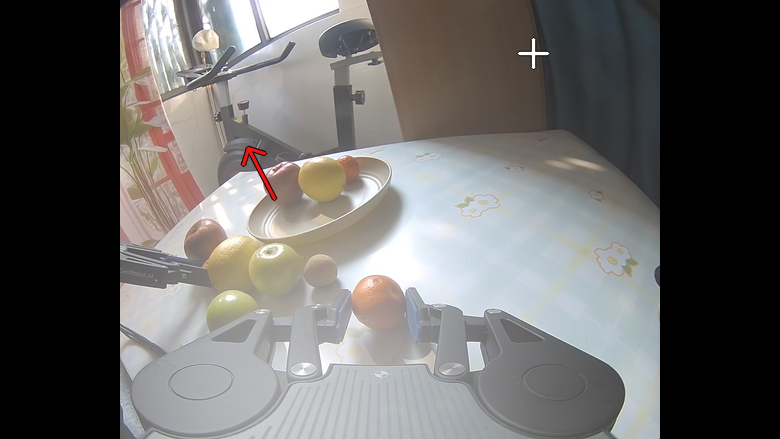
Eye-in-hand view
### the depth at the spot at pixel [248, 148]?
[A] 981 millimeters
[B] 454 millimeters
[A] 981 millimeters

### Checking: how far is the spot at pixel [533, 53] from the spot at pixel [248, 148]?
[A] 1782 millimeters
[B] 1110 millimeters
[B] 1110 millimeters

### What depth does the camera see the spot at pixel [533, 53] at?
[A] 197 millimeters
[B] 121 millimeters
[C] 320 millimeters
[C] 320 millimeters

